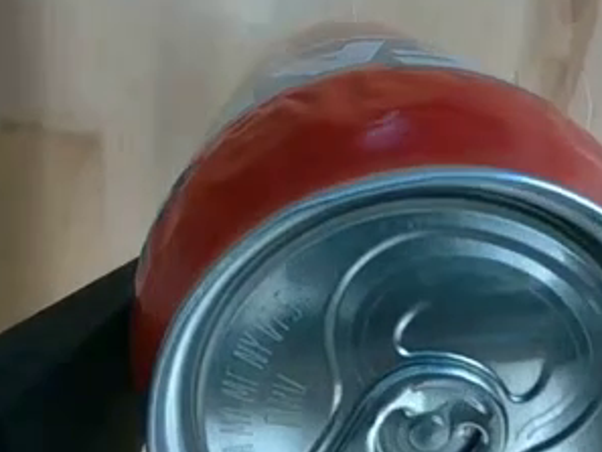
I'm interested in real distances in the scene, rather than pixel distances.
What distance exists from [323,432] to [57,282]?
182 mm

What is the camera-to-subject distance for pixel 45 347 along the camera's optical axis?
7.3cm

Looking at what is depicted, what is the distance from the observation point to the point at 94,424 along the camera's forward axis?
0.257ft

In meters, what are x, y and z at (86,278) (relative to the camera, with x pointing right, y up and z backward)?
(-0.075, -0.018, -0.235)

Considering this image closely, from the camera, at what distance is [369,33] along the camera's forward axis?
204 mm

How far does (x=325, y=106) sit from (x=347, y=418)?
3.6 cm

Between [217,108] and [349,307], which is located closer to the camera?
[349,307]

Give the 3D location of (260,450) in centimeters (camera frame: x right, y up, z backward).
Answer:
(-0.5, -2.6, -7.8)

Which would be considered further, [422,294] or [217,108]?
[217,108]

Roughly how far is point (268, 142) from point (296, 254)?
1.4cm

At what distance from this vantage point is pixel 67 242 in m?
0.231

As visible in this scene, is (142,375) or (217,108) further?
(217,108)

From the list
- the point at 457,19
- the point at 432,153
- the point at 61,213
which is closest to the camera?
the point at 432,153

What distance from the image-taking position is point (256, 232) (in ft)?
0.225

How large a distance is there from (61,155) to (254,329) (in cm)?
16.9

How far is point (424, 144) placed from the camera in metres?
0.069

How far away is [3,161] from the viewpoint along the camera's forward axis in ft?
0.728

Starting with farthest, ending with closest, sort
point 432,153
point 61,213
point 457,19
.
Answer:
point 61,213 > point 457,19 > point 432,153

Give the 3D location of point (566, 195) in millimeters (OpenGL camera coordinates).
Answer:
(28, 3, -67)

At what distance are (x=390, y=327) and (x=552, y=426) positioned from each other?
23mm

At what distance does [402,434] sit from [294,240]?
2.6 cm

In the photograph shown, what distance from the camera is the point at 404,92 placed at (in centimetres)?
7.6

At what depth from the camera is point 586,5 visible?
7.85 inches
